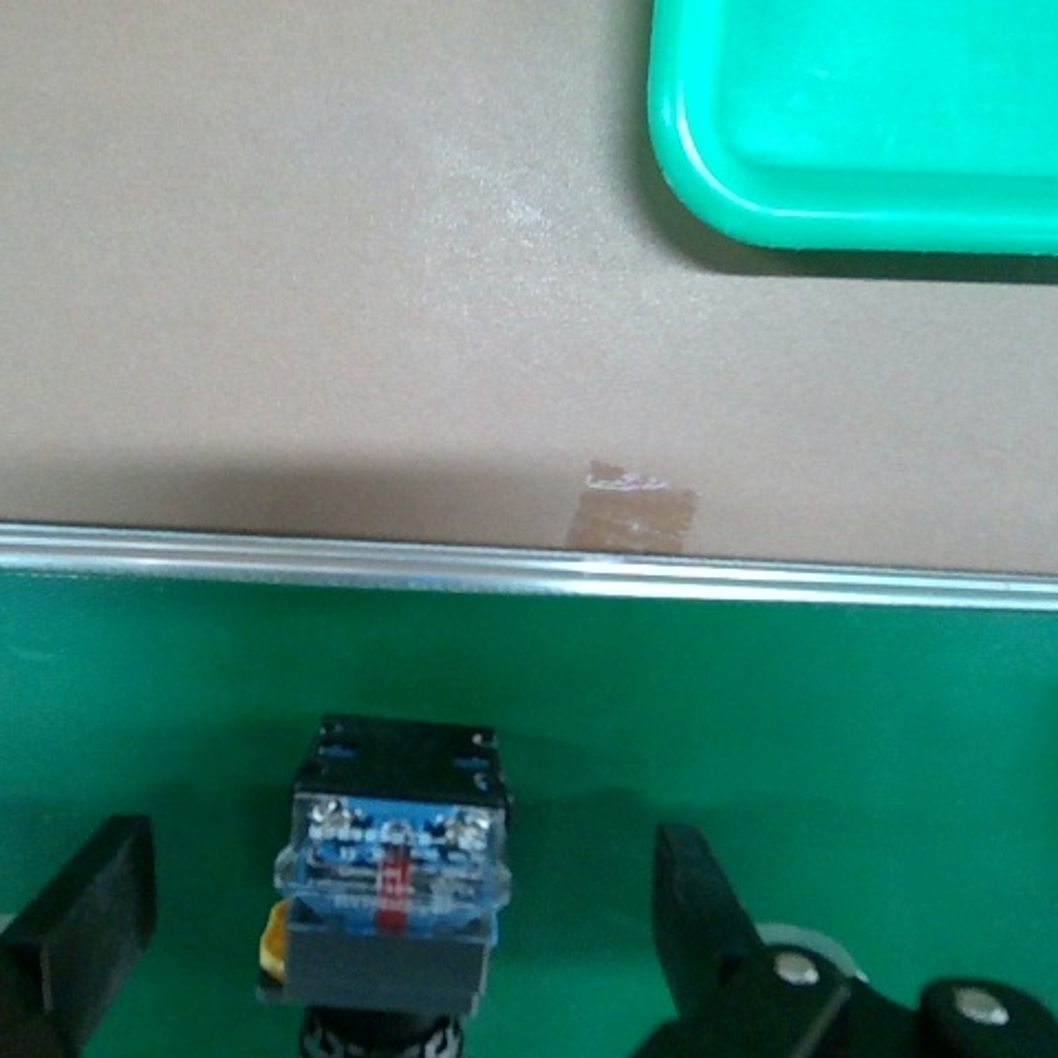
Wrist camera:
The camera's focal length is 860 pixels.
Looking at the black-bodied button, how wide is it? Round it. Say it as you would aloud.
four centimetres
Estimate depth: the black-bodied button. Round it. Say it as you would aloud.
thirteen centimetres
